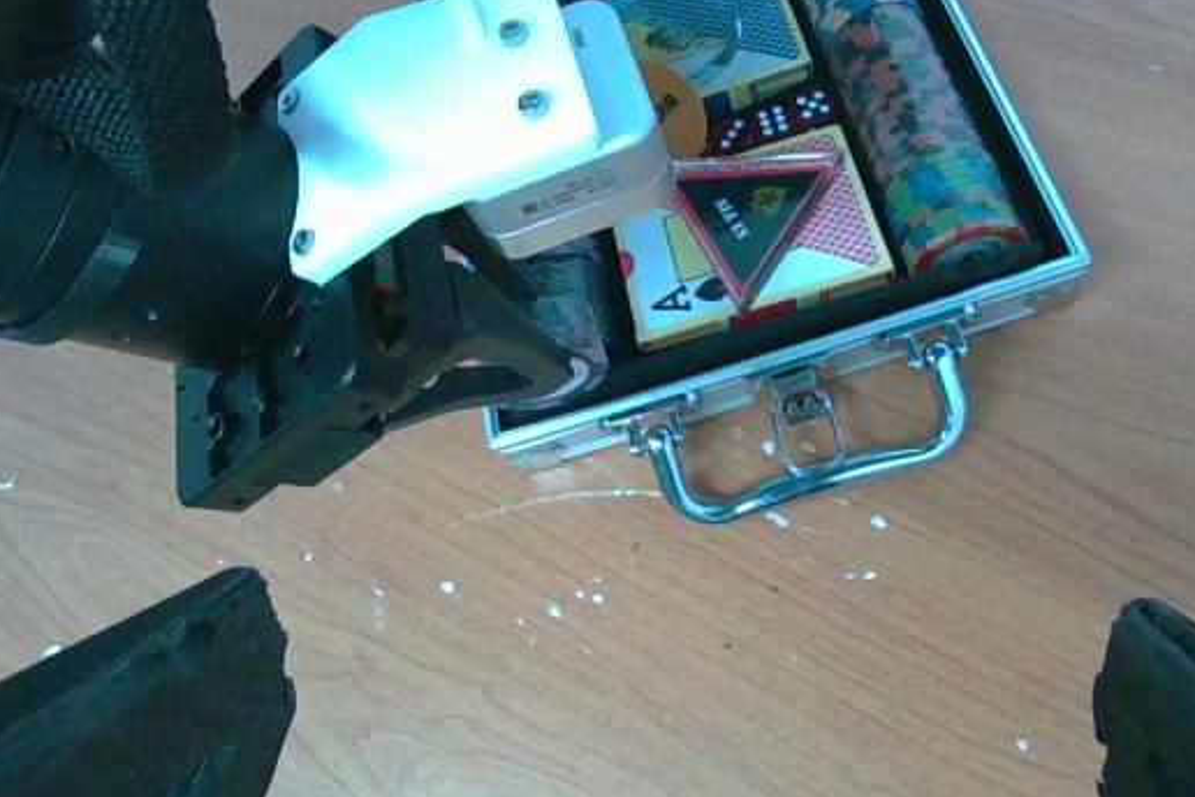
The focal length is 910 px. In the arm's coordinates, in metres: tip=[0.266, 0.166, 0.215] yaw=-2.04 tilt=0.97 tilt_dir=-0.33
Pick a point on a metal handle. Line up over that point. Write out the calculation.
Metal handle: pixel (941, 355)
Where the gripper would land: (835, 722)
Error right in the picture ≈ 0.043 m
Error up in the picture ≈ 0.106 m
Picture right, in the arm's axes = (cos(yaw), sin(yaw)) = (cos(-2.04), sin(-2.04)) = (-0.452, -0.892)
Picture up, in the arm's axes = (-sin(yaw), cos(yaw)) = (0.892, -0.452)
Move = error right × picture right + error up × picture up = 0.043 × (-0.452, -0.892) + 0.106 × (0.892, -0.452) = (0.075, -0.086) m
Goal = tip + move = (0.266, 0.166) + (0.075, -0.086) = (0.341, 0.080) m
Length of the move = √(0.075² + (-0.086)²) = 0.114 m
Already lined up (within 0.02 m)? 0.114 ≥ 0.02, so no
